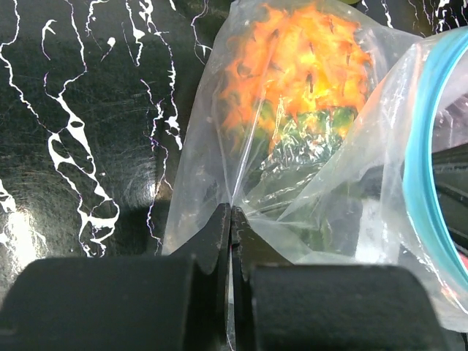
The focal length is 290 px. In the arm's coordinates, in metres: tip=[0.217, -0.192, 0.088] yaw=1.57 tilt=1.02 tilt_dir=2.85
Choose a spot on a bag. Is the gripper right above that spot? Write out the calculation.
Bag: at (287, 142)
Going straight down, the gripper lands at: (188, 211)
Gap right in the image ≈ 0.040 m
Gap up in the image ≈ 0.043 m
Image right, in the arm's axes = (cos(yaw), sin(yaw)) = (cos(1.57), sin(1.57)) = (0.001, 1.000)
Image up, in the arm's axes = (-sin(yaw), cos(yaw)) = (-1.000, 0.001)
Move = gap right × image right + gap up × image up = 0.040 × (0.001, 1.000) + 0.043 × (-1.000, 0.001) = (-0.043, 0.040) m
Goal = tip + move = (0.217, -0.192) + (-0.043, 0.040) = (0.174, -0.152) m
Distance to move = √((-0.043)² + 0.040²) = 0.059 m
Lined up (within 0.02 m)? 0.059 ≥ 0.02, so no
